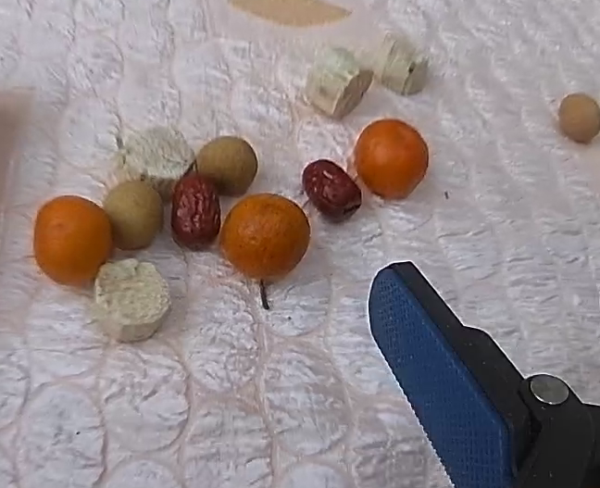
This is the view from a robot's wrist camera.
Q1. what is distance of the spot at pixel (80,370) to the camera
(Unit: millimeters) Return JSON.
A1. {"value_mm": 185}

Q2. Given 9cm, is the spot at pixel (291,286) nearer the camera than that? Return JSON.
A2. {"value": false}

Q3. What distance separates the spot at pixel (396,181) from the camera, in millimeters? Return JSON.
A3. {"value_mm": 246}

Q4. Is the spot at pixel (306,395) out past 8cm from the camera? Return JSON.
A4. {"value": true}

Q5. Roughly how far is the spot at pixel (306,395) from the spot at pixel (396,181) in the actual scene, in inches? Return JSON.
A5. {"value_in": 3.9}

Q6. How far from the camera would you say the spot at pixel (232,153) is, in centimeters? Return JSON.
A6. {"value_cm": 22.9}

